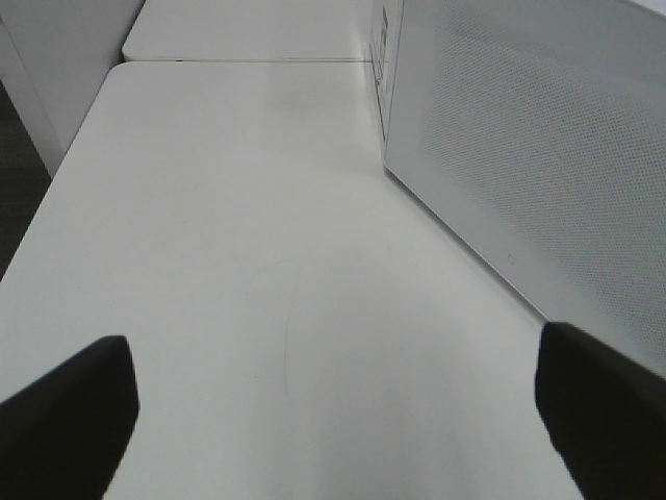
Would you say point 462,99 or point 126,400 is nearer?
point 126,400

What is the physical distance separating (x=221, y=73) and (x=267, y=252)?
318mm

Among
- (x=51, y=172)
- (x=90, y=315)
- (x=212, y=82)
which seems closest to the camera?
(x=90, y=315)

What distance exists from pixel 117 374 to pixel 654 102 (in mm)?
283

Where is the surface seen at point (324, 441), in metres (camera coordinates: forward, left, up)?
(0.355, 0.005, -0.147)

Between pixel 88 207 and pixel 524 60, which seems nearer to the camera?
pixel 524 60

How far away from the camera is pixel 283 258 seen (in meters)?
0.465

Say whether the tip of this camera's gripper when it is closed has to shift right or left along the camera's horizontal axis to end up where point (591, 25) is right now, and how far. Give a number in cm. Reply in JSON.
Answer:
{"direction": "right", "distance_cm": 14.2}

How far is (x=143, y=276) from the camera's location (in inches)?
17.68

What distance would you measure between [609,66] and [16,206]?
1.621 meters

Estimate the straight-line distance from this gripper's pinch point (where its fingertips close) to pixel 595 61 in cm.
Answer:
25.6

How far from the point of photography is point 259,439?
1.165ft

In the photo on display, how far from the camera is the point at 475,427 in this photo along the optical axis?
0.363 meters

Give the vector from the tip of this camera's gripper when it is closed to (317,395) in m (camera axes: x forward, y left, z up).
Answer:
(0.256, 0.010, -0.091)

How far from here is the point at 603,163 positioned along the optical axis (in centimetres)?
31.1

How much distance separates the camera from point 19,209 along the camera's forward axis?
58.75 inches

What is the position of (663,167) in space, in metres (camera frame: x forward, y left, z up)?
(0.278, -0.178, 0.032)

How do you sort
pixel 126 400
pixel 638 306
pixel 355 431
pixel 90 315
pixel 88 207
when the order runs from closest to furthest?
pixel 126 400 < pixel 638 306 < pixel 355 431 < pixel 90 315 < pixel 88 207

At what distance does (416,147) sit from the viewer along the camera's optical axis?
472 mm

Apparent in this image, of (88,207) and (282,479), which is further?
(88,207)

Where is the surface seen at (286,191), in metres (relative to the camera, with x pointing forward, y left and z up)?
(0.526, 0.046, 0.037)

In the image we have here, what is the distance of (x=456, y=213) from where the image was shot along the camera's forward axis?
0.461 m

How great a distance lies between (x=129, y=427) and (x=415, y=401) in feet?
0.952

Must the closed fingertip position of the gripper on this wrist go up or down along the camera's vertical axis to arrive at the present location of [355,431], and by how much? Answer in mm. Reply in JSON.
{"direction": "down", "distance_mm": 110}

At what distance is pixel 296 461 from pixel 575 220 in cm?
24.7

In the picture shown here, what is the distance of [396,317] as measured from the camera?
0.425 metres

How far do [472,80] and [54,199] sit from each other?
0.409 metres
